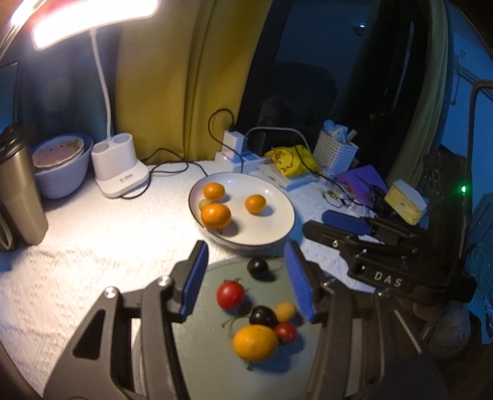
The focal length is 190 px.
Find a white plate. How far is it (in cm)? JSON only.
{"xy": [249, 231], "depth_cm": 29.3}
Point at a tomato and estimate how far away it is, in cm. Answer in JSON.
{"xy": [230, 295], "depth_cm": 18.1}
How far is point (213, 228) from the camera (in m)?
0.26
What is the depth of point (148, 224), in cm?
26.0
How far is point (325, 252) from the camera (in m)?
0.30
